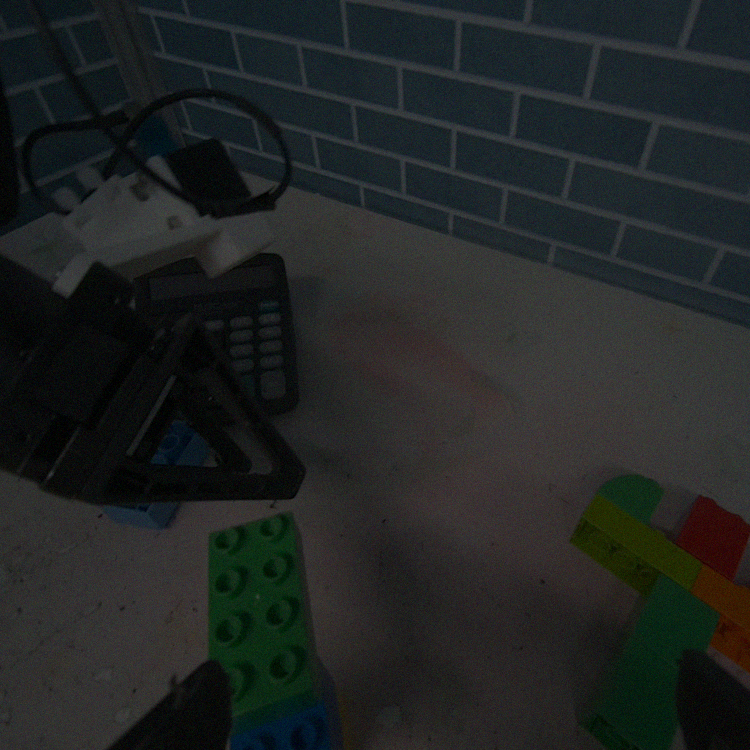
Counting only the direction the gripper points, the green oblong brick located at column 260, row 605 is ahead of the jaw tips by 0.051 m.
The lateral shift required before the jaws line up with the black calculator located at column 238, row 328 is 0.167 m to the left.
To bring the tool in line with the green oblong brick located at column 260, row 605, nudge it left.
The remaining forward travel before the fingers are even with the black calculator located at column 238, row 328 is 0.293 m.
